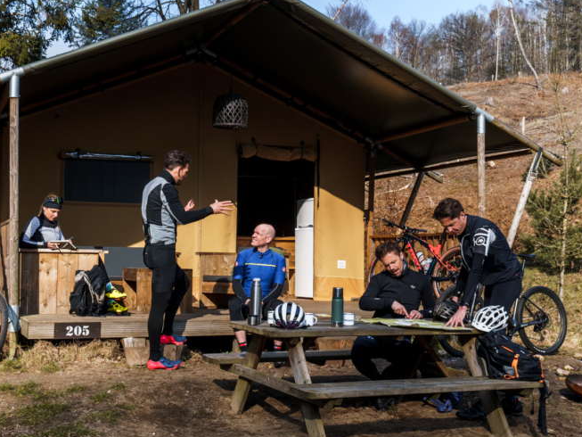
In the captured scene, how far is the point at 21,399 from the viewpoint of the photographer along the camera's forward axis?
4.53 m

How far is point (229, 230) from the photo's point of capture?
8.40m

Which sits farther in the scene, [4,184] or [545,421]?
[4,184]

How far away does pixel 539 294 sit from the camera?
7460mm

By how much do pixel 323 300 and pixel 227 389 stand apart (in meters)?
3.91

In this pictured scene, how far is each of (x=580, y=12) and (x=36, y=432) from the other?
41669 millimetres

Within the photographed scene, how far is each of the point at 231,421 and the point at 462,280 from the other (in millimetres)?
1937

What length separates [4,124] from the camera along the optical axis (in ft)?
24.4

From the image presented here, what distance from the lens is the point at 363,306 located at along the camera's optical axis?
4.97m

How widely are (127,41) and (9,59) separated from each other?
21.4 feet

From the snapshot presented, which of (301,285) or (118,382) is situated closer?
(118,382)

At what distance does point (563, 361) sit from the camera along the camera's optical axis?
6.76m

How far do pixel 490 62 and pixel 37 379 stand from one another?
42.8 m

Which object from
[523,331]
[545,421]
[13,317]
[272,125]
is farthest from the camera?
[272,125]

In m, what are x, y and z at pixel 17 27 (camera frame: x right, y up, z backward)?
(-4.83, 3.38, -11.83)

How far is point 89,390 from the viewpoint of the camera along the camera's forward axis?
481 cm

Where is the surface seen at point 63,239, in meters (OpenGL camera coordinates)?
(-2.37, -0.22, -7.02)

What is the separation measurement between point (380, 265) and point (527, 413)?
14.4 ft

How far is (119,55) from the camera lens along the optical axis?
6.83 meters

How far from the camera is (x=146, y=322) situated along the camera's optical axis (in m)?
5.97

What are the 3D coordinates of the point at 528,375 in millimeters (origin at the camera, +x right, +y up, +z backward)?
(1469, -976, -4421)

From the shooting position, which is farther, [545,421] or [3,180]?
[3,180]

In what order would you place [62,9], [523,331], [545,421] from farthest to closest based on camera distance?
[62,9] → [523,331] → [545,421]
